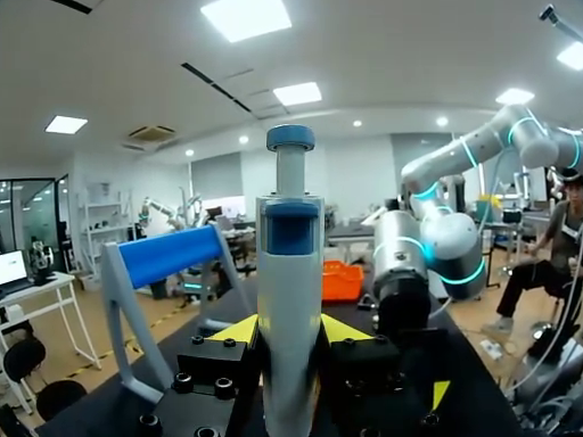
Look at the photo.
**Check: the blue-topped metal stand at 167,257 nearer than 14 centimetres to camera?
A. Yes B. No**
B. No

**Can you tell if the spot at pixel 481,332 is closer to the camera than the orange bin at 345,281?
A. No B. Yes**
A. No

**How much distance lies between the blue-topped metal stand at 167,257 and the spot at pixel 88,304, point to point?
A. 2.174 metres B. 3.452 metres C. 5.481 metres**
B. 3.452 metres

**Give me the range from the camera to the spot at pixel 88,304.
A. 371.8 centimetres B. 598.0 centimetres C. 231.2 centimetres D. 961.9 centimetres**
C. 231.2 centimetres

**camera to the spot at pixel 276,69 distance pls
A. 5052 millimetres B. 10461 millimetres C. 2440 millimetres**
C. 2440 millimetres

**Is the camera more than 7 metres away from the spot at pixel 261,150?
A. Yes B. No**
B. No

